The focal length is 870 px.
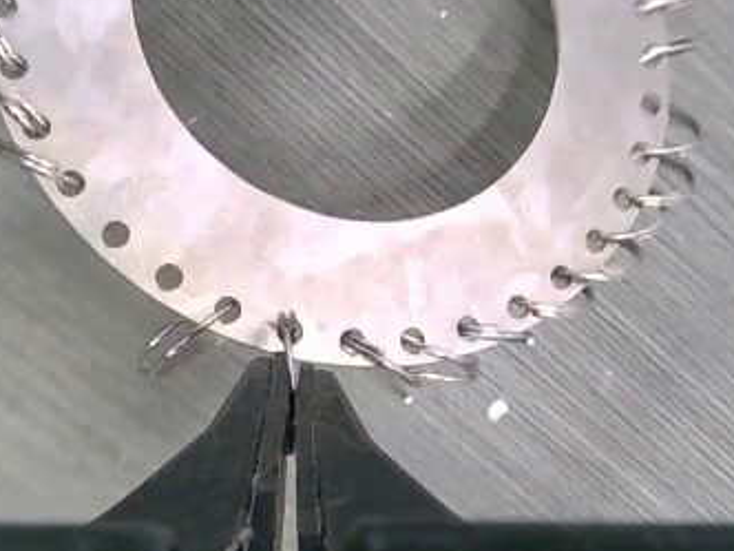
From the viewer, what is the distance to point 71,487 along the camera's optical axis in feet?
0.64

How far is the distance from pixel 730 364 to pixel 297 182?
0.408 ft

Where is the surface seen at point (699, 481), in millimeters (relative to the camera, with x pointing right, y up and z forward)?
(88, -55, 236)

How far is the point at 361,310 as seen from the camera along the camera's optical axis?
0.500 feet

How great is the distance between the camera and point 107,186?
156 mm

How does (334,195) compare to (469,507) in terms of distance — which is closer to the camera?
(334,195)

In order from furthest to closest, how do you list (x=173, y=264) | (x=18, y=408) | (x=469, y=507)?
1. (x=469, y=507)
2. (x=18, y=408)
3. (x=173, y=264)

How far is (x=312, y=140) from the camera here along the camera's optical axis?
196 mm

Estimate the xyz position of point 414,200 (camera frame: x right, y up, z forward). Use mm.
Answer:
(11, 17, 204)

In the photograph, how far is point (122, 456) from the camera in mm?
197

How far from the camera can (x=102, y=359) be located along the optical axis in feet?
0.63

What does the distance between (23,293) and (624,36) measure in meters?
0.15

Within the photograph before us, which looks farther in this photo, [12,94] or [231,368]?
[231,368]

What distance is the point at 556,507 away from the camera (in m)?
0.23

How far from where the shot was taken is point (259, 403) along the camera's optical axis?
0.12m

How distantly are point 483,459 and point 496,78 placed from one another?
0.305ft

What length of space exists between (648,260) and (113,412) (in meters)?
0.14

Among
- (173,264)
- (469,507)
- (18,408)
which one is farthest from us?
(469,507)

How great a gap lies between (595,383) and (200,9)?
0.13 metres

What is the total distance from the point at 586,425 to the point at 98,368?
0.12 m

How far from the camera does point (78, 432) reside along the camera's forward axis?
194 millimetres

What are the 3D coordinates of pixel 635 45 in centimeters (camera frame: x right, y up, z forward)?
(6.0, 5.2, 20.0)
